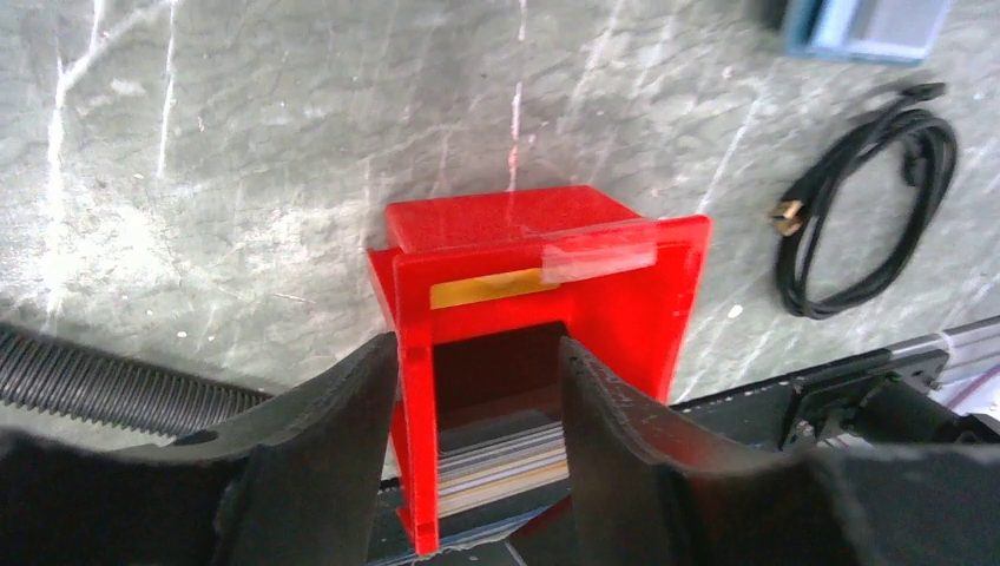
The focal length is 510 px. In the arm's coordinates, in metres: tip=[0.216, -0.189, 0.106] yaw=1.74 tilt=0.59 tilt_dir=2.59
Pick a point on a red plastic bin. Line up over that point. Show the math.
Red plastic bin: at (605, 264)
Going straight down, the gripper lands at: (405, 244)
Error right in the image ≈ 0.054 m
Error up in the image ≈ 0.010 m (as if seen from straight overhead; perspective puts the point's pixel below the landing spot)
Image right, in the arm's axes = (cos(yaw), sin(yaw)) = (cos(1.74), sin(1.74)) = (-0.168, 0.986)
Image up, in the arm's axes = (-sin(yaw), cos(yaw)) = (-0.986, -0.168)
Move = error right × image right + error up × image up = 0.054 × (-0.168, 0.986) + 0.010 × (-0.986, -0.168) = (-0.019, 0.052) m
Goal = tip + move = (0.216, -0.189) + (-0.019, 0.052) = (0.197, -0.137) m
Distance to move = √((-0.019)² + 0.052²) = 0.055 m
Lined up before the move (within 0.02 m)? 0.055 ≥ 0.02, so no
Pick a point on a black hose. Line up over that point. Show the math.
Black hose: at (67, 380)
Going straight down, the gripper lands at: (405, 244)
Error right in the image ≈ -0.132 m
Error up in the image ≈ -0.036 m
Image right, in the arm's axes = (cos(yaw), sin(yaw)) = (cos(1.74), sin(1.74)) = (-0.168, 0.986)
Image up, in the arm's axes = (-sin(yaw), cos(yaw)) = (-0.986, -0.168)
Move = error right × image right + error up × image up = -0.132 × (-0.168, 0.986) + (-0.036) × (-0.986, -0.168) = (0.058, -0.124) m
Goal = tip + move = (0.216, -0.189) + (0.058, -0.124) = (0.274, -0.313) m
Distance to move = √(0.058² + (-0.124)²) = 0.137 m
Lined up before the move (within 0.02 m)? 0.137 ≥ 0.02, so no
